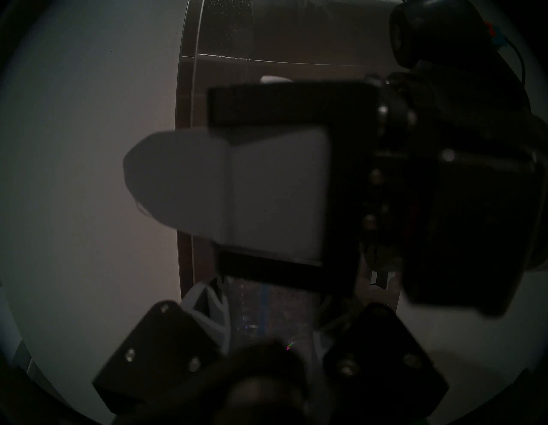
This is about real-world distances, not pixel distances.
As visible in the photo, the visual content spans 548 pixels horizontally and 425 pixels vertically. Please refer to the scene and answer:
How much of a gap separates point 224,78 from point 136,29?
0.141 metres

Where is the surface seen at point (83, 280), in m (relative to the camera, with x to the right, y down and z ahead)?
(-0.225, 0.079, 0.207)

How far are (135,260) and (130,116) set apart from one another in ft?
0.527

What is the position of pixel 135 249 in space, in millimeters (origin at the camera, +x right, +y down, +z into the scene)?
(-158, 41, 224)

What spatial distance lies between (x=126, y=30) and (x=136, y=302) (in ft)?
1.059

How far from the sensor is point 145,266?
23.0 centimetres

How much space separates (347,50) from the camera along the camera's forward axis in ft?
0.709

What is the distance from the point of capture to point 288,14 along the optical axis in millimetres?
187

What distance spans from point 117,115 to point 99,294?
0.208 meters

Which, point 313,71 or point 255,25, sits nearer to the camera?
point 255,25

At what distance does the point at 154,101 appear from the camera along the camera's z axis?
0.678 ft

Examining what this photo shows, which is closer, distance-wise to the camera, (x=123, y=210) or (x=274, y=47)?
(x=274, y=47)

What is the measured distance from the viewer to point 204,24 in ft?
0.540

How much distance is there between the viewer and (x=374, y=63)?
0.231 metres

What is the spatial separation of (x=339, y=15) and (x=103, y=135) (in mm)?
305

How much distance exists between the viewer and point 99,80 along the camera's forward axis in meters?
0.182

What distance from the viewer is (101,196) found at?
0.204 m

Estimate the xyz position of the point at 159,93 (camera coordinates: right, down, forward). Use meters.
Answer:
(-0.125, -0.131, 0.207)

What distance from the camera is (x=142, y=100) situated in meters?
0.202

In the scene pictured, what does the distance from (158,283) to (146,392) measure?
225mm

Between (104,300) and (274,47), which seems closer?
(274,47)
